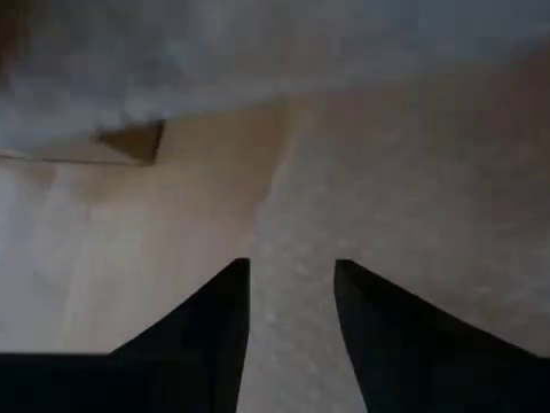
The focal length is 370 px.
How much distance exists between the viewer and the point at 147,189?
21.5 centimetres

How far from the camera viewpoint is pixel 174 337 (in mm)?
60

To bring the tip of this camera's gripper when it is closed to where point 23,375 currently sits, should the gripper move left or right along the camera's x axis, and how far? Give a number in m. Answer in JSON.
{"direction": "left", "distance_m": 0.028}

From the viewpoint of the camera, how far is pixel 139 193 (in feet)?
0.710

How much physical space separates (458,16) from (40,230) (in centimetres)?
27.5

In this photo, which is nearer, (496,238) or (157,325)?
(157,325)

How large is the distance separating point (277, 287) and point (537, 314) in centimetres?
9.7

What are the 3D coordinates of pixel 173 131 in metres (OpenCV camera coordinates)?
(-0.060, -0.044, 0.217)

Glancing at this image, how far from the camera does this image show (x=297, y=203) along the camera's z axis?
0.572 feet

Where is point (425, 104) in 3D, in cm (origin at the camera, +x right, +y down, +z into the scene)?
(6.4, -4.3, 16.1)

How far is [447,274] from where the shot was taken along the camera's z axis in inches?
5.62

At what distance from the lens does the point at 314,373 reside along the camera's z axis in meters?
0.155

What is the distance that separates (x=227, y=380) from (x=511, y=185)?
0.126 metres

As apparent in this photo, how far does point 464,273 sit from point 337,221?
2.07 inches

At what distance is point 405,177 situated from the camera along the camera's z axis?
157 millimetres

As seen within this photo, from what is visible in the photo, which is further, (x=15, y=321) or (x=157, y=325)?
(x=15, y=321)

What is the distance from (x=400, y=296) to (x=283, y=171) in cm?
11.0

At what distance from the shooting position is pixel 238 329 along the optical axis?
0.264 feet

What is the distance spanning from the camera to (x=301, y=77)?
19.6cm

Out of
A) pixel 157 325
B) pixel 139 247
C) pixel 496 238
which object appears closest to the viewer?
pixel 157 325

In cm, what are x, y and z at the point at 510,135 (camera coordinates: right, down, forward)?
(8.9, -2.7, 14.5)

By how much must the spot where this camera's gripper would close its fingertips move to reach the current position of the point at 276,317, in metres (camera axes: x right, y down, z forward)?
(-0.004, 0.030, 0.057)

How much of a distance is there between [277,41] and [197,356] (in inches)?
7.33

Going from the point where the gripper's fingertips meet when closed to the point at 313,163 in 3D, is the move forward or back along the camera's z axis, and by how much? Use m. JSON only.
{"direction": "forward", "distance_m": 0.066}

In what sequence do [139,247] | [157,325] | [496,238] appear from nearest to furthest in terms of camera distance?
[157,325] → [496,238] → [139,247]

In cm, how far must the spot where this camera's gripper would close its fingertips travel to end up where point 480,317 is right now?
7.6
